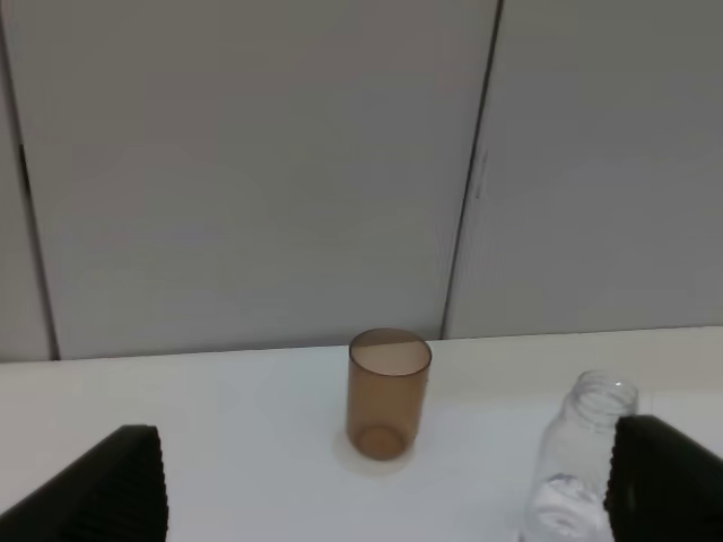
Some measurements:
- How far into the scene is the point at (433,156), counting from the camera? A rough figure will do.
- It's roughly 0.62 metres from the lens.
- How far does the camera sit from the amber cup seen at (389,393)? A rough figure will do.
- Close to 0.53 metres.
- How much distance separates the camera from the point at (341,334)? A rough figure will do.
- Somewhere near 0.72 metres.
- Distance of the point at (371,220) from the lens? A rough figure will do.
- Maybe 0.65 metres.
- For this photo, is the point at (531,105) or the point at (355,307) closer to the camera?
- That's the point at (531,105).
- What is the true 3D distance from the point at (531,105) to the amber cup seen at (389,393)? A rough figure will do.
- Roughly 0.28 metres.
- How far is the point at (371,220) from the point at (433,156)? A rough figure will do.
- 0.08 metres
